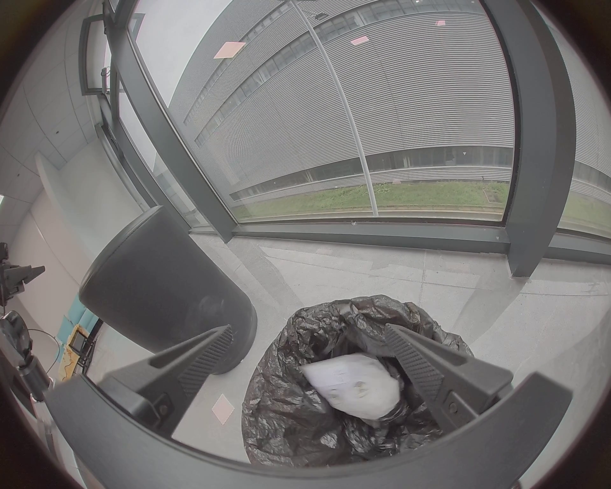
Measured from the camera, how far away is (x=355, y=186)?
50.0 centimetres

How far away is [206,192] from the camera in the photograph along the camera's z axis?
2.938ft

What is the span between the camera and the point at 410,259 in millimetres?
436

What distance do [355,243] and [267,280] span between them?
367 mm

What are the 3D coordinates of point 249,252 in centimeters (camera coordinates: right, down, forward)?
(-29.4, 4.7, 85.3)

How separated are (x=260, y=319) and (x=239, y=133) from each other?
680 millimetres

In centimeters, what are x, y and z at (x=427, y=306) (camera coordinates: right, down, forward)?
(29.5, 15.0, 32.3)

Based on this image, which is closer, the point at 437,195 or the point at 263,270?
the point at 437,195

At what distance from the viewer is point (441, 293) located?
32.6 centimetres

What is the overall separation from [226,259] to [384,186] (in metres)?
0.892

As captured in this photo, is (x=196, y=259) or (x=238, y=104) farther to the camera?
(x=238, y=104)

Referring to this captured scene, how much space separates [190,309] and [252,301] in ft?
0.979

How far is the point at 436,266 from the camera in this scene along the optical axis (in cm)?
37.8

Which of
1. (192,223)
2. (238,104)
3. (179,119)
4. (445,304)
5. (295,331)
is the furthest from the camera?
(192,223)

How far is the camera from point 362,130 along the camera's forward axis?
1.170 feet

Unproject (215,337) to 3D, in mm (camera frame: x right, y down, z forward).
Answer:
(-49, 51, 76)

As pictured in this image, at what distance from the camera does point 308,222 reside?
73.1 cm

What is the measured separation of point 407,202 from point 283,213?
1.764 ft

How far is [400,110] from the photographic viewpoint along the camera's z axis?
0.274 m

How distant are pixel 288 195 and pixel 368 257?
15.84 inches

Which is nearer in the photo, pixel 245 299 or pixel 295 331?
pixel 295 331

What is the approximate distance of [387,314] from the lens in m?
0.154

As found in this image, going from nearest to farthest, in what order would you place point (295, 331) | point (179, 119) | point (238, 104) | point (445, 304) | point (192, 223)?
point (295, 331) → point (445, 304) → point (238, 104) → point (179, 119) → point (192, 223)
